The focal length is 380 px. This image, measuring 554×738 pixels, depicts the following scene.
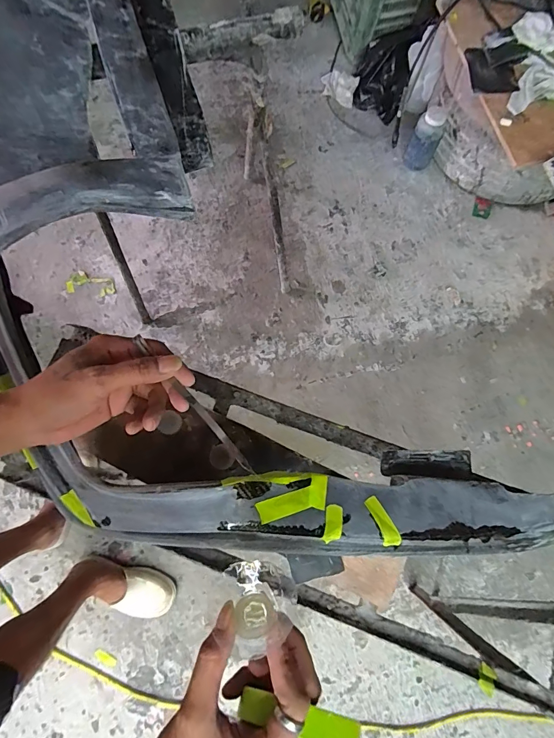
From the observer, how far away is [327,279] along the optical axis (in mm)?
1246

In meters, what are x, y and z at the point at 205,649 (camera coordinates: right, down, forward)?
(-0.049, 0.193, 0.258)

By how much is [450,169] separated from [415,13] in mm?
555

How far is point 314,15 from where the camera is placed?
1524 mm

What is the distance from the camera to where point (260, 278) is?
125.3 cm

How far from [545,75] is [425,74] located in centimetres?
49.8

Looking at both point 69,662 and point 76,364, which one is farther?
point 69,662

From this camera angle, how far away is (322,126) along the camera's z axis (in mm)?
1410

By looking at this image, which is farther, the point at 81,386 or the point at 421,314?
the point at 421,314

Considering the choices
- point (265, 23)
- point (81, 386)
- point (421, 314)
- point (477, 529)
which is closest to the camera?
point (81, 386)

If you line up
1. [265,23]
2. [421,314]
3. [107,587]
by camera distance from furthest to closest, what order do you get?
[421,314] → [107,587] → [265,23]

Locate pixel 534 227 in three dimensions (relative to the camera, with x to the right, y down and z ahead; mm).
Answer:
(901, -496, 1312)

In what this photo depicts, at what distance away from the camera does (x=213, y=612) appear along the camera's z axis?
1.002 metres

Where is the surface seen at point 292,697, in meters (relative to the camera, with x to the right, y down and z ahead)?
(0.010, 0.210, 0.240)

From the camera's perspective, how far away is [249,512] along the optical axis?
1.052 feet

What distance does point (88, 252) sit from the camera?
1.307 metres

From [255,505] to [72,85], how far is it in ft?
1.673

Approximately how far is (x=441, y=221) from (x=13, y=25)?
124.9 centimetres

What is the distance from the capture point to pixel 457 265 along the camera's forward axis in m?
1.256

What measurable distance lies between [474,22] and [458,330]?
0.816 meters

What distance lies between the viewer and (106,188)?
1.178 ft

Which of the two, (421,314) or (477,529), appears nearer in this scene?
(477,529)

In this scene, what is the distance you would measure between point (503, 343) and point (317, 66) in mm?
1298
